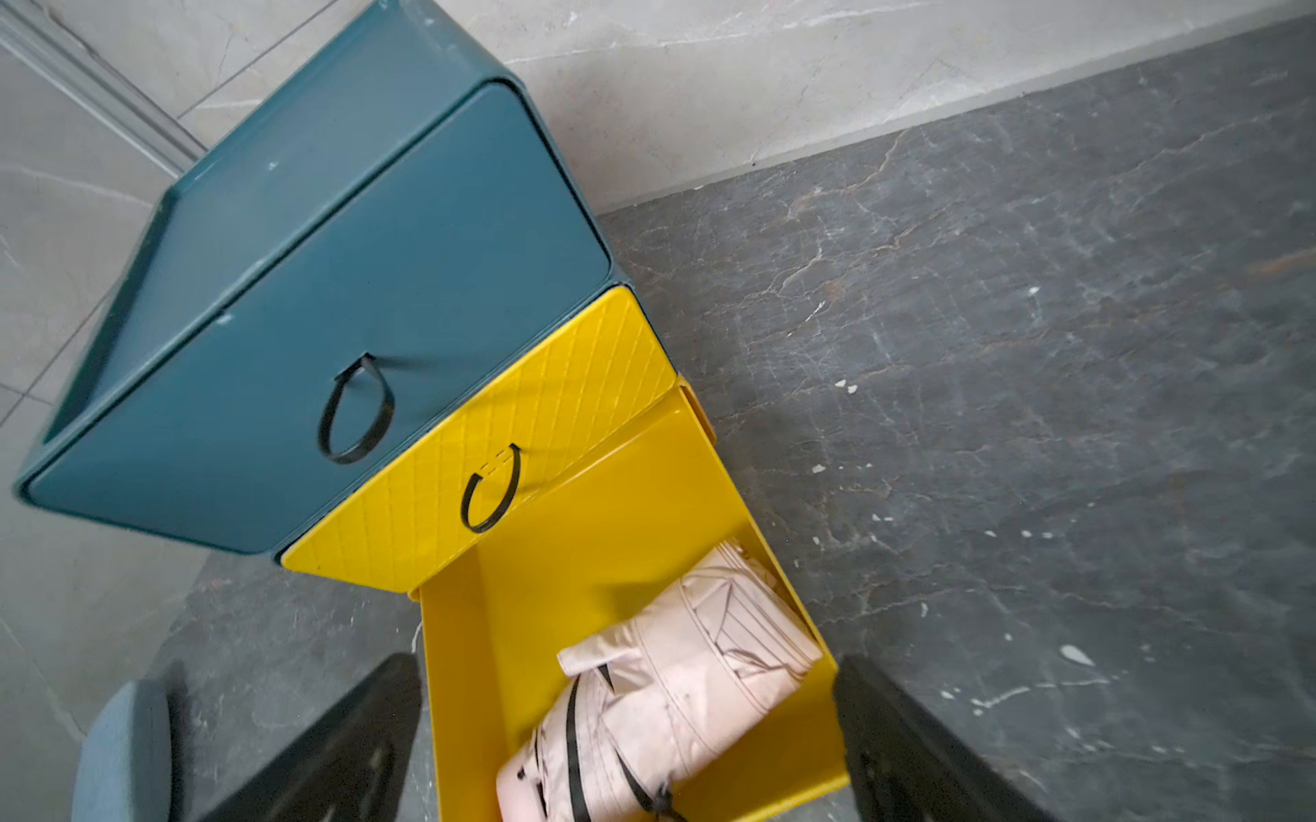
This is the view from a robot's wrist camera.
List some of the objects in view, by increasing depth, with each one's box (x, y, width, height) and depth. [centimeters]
1. blue and yellow cabinet: [16, 0, 830, 822]; 15.1 cm
2. pink folded fabric: [497, 541, 325, 281]; 19.8 cm
3. yellow open drawer: [282, 287, 395, 306]; 20.4 cm
4. yellow open drawer: [419, 386, 429, 436]; 29.9 cm

